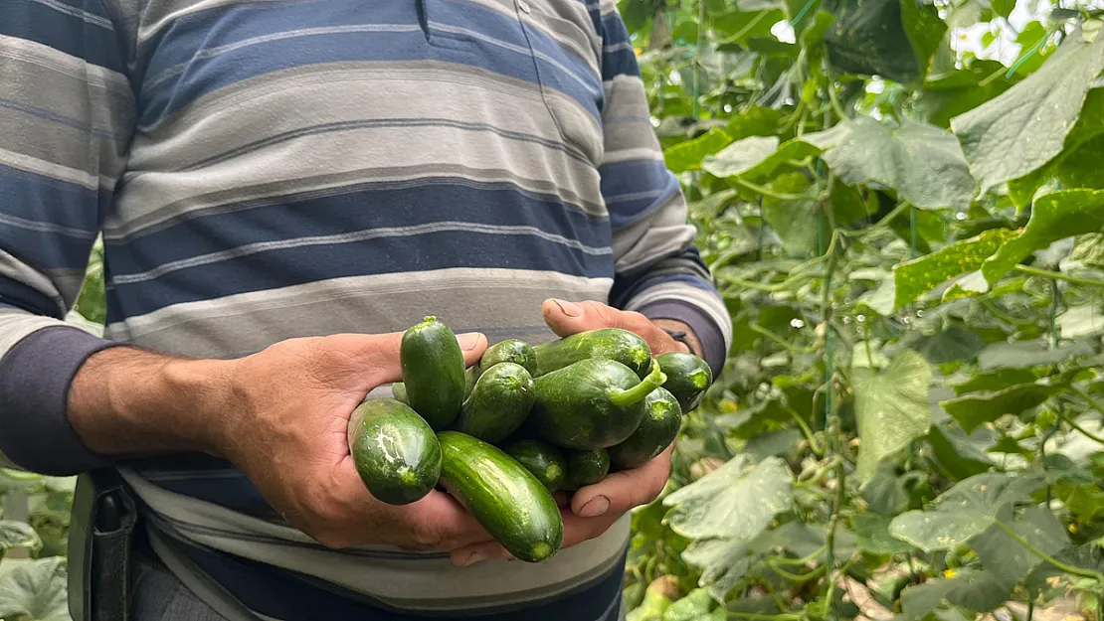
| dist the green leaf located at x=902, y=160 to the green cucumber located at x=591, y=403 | 567 mm. |
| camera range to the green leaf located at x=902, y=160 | 1057 mm. |
